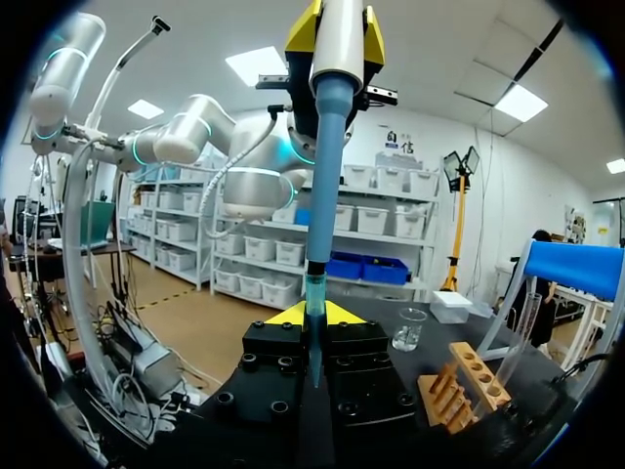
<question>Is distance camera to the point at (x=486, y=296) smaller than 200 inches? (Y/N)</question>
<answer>Y</answer>
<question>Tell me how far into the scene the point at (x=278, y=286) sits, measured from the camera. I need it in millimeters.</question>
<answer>1977 millimeters</answer>
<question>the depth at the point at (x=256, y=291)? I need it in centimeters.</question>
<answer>202.7 centimeters</answer>
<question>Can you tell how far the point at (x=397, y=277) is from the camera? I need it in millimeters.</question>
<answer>1708 millimeters</answer>
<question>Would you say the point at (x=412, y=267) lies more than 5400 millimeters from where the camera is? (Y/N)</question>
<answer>N</answer>
